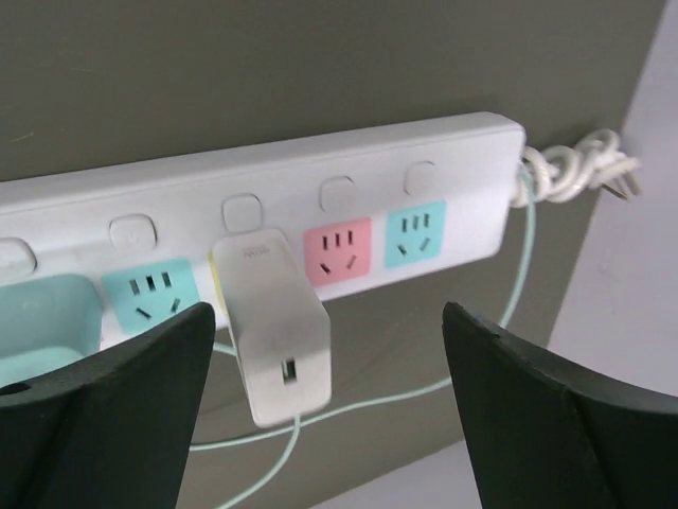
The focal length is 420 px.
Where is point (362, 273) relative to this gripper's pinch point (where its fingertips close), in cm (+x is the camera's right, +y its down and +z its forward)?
(1.6, -1.3, 6.0)

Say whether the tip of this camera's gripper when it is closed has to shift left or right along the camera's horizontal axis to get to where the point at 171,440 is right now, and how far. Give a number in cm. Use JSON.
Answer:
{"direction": "left", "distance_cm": 4.1}

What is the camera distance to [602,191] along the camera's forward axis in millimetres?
298

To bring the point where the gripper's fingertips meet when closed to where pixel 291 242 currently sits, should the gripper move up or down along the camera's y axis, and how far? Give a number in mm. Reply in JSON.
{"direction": "up", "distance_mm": 27}

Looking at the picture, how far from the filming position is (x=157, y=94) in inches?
6.44

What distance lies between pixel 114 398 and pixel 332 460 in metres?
0.318

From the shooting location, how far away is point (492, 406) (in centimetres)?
10.4

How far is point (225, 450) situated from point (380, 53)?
275 mm

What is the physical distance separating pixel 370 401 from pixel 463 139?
0.221 meters

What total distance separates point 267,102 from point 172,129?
42mm

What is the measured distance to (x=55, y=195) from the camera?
14.6 centimetres

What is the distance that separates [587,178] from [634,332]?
0.135 meters

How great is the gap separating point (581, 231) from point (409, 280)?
149 millimetres

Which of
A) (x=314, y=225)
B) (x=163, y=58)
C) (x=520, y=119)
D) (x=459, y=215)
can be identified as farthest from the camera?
(x=520, y=119)

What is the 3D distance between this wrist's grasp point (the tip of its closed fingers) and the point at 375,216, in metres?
0.064

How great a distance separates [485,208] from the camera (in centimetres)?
21.5

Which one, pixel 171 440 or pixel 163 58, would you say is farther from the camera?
pixel 163 58

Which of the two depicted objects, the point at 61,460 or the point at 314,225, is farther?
the point at 314,225

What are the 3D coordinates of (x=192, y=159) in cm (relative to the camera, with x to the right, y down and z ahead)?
(-6.1, -4.1, 17.3)

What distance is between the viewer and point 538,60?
0.720 feet

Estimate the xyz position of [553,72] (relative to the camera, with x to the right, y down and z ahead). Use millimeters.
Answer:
(119, -103, 227)

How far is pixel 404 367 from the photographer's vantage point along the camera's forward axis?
325 millimetres

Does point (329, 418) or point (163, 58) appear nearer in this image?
point (163, 58)

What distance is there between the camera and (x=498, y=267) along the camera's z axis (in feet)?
0.986

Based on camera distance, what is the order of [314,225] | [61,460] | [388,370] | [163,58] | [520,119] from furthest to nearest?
[388,370] > [520,119] > [314,225] > [163,58] > [61,460]

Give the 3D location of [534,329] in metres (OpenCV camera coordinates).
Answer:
(0.173, 0.063, 0.366)

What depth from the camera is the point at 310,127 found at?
0.194 meters
